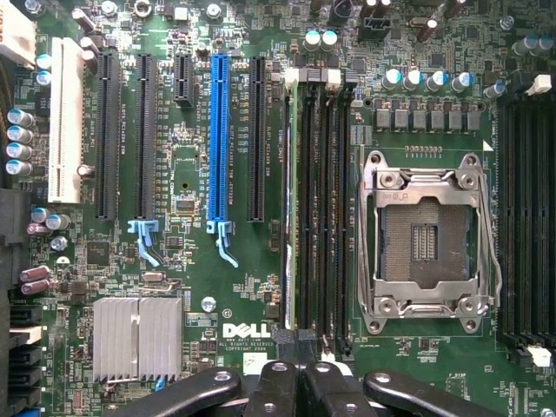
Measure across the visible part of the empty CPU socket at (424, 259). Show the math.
Real size ≈ 8.2 cm
Edges: (424, 171), (425, 317)
Size in the image = √((425 - 424)² + (317 - 171)²) = 146 px
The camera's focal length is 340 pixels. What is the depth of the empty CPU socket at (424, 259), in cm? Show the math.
Depth = focal length · real size / size in the image = 340 · 8.2 / 146 = 19.1 cm
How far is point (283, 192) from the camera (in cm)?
19.2
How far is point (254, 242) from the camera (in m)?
0.192
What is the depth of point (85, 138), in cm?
18.9
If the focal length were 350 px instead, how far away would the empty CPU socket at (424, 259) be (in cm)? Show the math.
Depth = focal length · real size / size in the image = 350 · 8.2 / 146 = 19.7 cm
